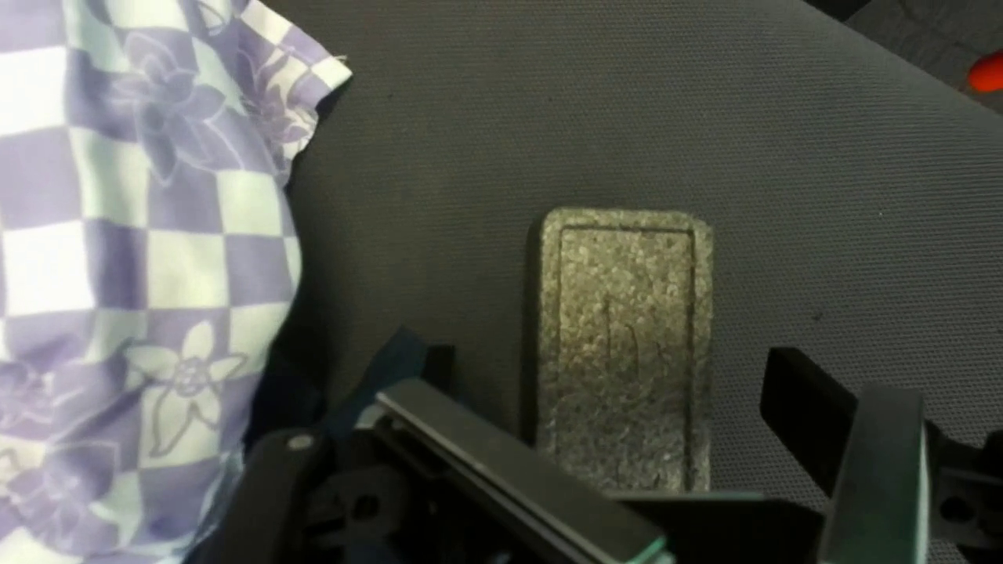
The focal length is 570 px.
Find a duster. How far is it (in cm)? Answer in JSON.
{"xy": [623, 338], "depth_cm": 16.4}
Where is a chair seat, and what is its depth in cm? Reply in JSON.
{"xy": [439, 157], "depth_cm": 19.1}
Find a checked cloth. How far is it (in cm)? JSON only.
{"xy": [189, 258], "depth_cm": 11.7}
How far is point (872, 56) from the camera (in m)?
0.19
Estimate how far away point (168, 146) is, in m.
0.12
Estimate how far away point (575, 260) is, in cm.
16.4
